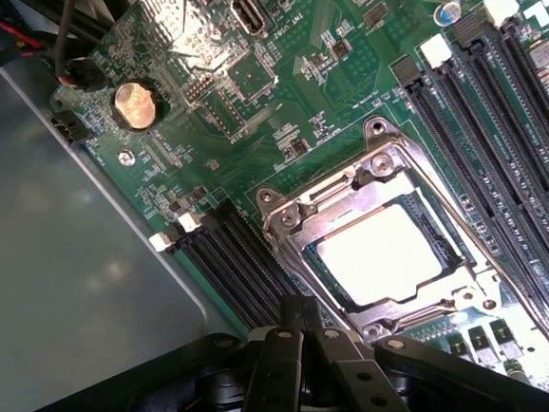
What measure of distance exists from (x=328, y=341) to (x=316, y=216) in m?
0.063

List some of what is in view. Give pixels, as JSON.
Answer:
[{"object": "cpu cover", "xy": [443, 208]}]

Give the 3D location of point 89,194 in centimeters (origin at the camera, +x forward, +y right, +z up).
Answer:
(17.3, -8.7, 0.6)

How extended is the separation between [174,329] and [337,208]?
3.74 inches

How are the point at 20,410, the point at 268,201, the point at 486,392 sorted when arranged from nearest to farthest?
the point at 486,392 < the point at 20,410 < the point at 268,201

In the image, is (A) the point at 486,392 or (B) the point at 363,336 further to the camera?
(B) the point at 363,336

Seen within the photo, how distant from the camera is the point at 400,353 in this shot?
9.8cm

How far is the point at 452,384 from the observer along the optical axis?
0.283ft

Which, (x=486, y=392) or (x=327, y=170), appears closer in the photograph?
(x=486, y=392)

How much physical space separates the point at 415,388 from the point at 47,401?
0.369ft

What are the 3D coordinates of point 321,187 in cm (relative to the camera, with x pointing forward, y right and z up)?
(15.6, 1.9, 0.8)

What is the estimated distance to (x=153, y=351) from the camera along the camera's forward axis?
160 mm

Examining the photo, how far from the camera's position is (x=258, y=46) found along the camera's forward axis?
0.143 meters

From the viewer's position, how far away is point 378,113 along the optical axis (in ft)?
0.471

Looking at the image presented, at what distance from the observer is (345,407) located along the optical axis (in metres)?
0.078

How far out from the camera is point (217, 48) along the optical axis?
14.6 cm

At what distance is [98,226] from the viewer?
0.552 feet

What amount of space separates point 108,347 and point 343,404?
0.103 meters
